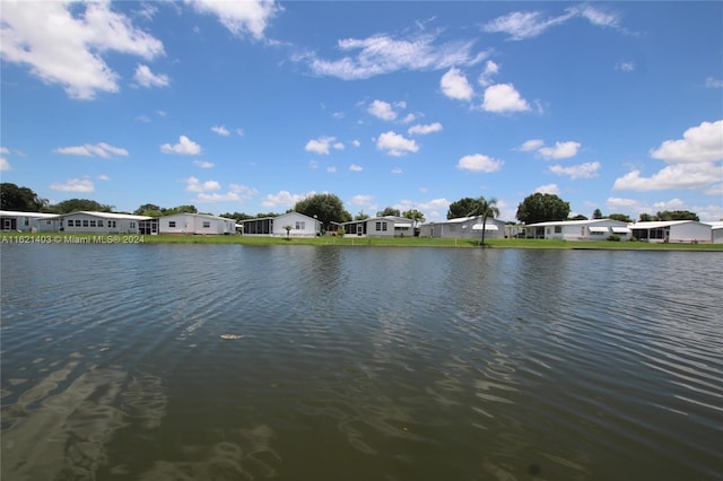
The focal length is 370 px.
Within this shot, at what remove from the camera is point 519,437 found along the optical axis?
202 inches

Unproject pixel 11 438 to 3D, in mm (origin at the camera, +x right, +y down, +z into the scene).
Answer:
(-4614, 2616, 4848)

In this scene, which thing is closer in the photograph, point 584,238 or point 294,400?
point 294,400

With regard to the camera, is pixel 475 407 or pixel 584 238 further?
pixel 584 238

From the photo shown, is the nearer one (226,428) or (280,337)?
(226,428)

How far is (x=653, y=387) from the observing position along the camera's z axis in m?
6.92

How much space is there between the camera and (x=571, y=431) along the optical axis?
17.4 feet

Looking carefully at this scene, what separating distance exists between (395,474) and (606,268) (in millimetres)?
31231

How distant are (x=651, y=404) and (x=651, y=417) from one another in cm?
55

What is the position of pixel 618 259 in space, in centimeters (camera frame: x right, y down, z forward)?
(2744, 199, 3922)

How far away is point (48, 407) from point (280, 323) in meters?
5.74

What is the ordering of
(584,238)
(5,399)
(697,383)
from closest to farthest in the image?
(5,399) → (697,383) → (584,238)

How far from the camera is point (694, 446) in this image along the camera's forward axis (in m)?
5.02

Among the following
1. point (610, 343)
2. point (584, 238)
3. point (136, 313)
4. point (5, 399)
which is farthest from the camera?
point (584, 238)

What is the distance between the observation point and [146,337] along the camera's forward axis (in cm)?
935

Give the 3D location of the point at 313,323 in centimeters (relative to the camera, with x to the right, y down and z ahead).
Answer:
(-143, 248, 1096)

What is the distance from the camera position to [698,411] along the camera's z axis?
6027 millimetres

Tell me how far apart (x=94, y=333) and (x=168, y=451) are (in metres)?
6.64

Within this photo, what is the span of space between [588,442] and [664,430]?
1.37 metres

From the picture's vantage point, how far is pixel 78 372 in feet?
23.3

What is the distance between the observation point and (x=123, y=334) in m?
9.52

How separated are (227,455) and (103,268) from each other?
23.4 metres

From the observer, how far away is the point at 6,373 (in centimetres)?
694
